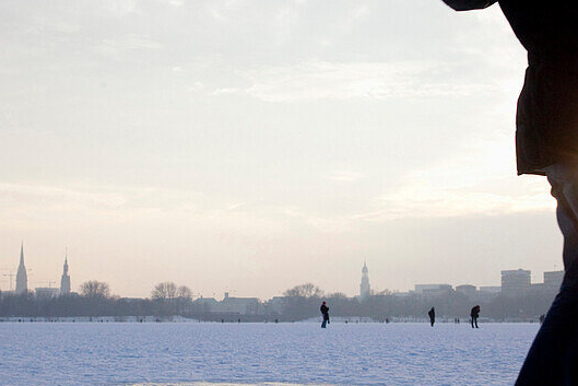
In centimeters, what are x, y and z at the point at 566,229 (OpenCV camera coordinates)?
(129, 17, 403)

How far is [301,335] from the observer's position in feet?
100

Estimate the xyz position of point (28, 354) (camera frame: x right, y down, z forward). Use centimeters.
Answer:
(-431, 268, 1362)

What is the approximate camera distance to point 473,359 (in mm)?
13144

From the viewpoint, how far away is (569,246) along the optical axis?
4.01 meters

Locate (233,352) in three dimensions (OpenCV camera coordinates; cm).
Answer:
(-100, 286, 1488)

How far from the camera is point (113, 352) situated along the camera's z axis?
14.4 m

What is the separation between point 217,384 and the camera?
309 inches

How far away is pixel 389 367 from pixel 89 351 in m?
6.50

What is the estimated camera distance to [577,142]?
3.69 m

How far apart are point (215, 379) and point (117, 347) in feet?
30.2

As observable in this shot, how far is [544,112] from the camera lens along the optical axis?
3777 mm

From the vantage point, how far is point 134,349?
1601 cm

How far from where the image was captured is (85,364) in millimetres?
10856
